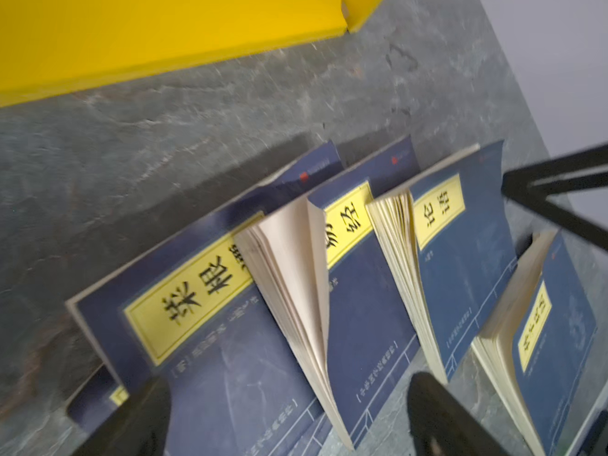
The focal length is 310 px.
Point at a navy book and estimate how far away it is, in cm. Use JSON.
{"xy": [175, 318], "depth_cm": 15.5}
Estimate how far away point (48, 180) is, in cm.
17.2
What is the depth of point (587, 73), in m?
0.41
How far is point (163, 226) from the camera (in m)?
0.19
